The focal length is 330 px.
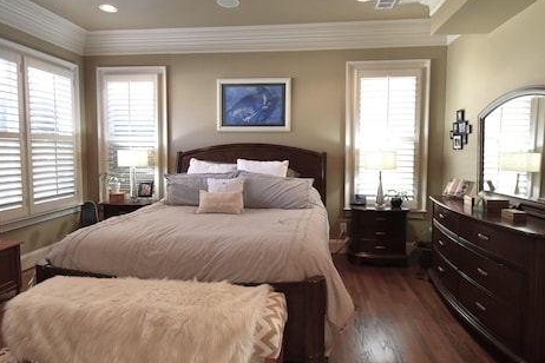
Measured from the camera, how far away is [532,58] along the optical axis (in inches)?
97.8

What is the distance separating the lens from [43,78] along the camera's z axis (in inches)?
148

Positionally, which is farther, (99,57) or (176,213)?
(99,57)

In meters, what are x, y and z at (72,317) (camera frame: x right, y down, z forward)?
(-1.03, 0.69, 1.73)

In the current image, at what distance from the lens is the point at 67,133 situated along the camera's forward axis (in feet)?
13.7

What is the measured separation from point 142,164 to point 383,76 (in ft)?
10.6

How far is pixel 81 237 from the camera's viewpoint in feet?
7.55

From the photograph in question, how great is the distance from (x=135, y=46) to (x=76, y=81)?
0.90 meters

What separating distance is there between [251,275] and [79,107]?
3.74 m

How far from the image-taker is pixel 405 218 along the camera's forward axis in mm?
3840

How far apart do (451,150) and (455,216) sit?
1430mm

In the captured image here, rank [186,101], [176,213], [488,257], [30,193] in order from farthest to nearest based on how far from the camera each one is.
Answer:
[186,101] > [30,193] > [176,213] > [488,257]

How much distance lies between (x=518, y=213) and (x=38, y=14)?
4.88 meters

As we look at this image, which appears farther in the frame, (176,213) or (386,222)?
(386,222)

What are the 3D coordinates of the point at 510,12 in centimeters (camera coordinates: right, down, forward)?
(190, -136, 258)

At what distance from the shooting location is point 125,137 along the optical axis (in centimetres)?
447

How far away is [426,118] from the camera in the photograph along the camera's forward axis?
4021mm

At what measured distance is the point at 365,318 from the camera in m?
2.76

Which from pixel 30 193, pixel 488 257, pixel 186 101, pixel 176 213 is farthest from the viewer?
pixel 186 101

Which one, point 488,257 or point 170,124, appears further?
point 170,124

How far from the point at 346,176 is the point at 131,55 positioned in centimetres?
330

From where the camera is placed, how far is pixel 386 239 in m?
3.86

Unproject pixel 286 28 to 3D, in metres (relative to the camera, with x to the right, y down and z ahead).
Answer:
(0.17, -1.92, 4.02)
